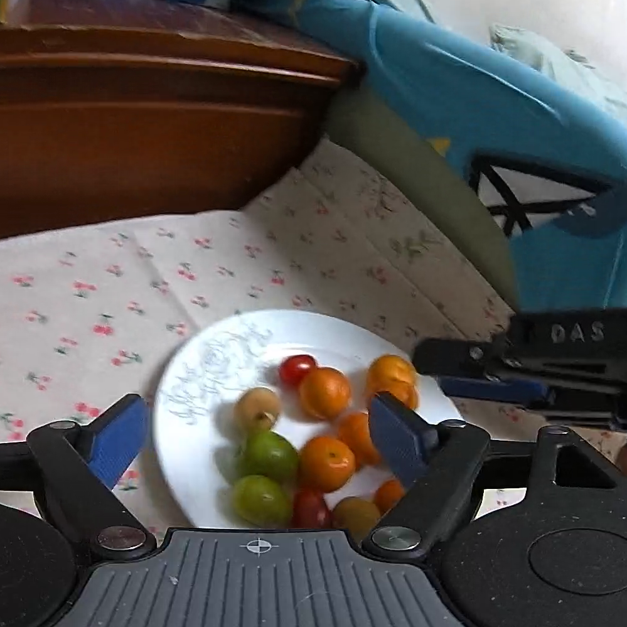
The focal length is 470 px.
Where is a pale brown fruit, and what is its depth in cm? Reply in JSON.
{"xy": [258, 411], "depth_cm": 24.4}
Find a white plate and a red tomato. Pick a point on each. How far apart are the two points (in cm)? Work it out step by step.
White plate: pixel (197, 483), depth ≈ 21.6 cm
Red tomato: pixel (297, 368), depth ≈ 28.5 cm
Difference across the image ≈ 7.2 cm
Depth difference = 28.5 - 21.6 = 6.9 cm
Straight-line distance = √(difference across the image² + depth difference²) = √(7.2² + 6.9²) = 10.0 cm
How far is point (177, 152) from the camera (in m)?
0.375
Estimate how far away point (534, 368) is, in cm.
15.7
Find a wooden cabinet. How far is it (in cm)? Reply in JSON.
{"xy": [59, 138], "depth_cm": 31.3}
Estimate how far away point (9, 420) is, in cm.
21.8
